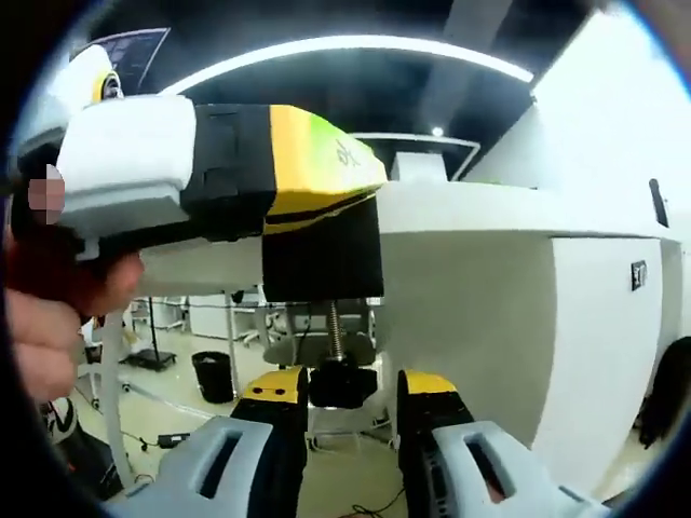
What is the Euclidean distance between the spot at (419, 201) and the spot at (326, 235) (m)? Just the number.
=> 0.04
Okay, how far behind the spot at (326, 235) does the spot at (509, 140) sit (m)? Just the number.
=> 2.25
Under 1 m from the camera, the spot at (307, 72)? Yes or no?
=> no
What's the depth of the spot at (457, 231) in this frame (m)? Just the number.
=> 0.09
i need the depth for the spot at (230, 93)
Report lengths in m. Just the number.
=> 1.89
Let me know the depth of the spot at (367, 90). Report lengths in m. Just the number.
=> 2.18
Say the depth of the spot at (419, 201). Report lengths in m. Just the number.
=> 0.09
